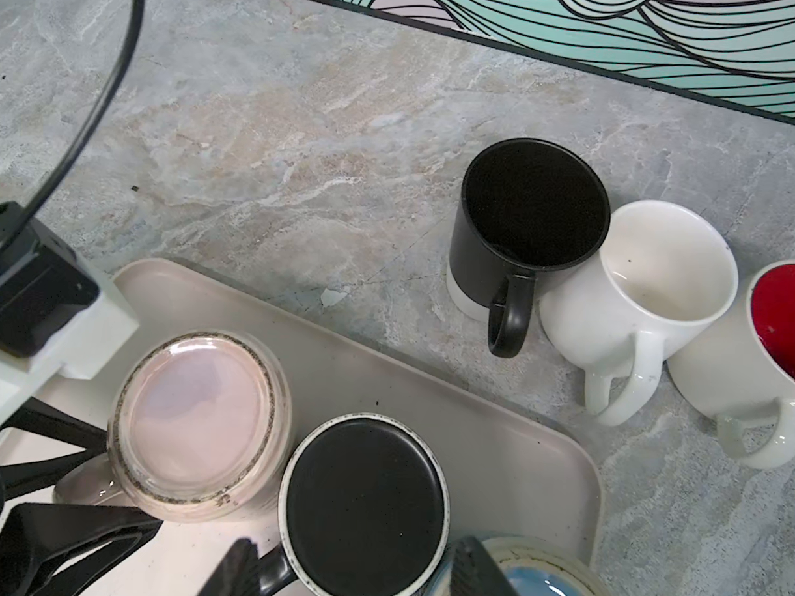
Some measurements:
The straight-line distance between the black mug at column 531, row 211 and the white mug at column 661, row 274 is 4.0 inches.
